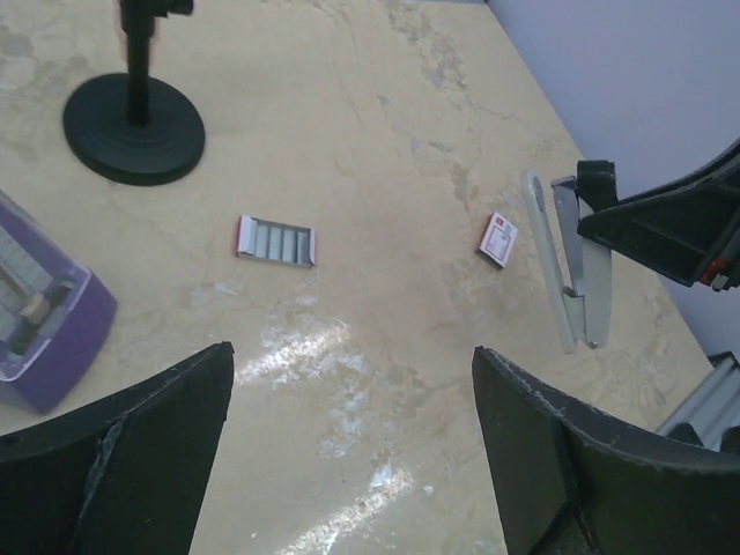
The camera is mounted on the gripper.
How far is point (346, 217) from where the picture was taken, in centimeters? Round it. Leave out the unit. 48
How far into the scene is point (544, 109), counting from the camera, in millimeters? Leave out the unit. 734
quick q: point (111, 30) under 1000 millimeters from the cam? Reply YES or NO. YES
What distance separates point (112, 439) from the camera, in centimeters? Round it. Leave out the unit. 8
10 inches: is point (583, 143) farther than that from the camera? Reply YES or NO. YES
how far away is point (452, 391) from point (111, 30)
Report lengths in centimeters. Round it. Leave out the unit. 49
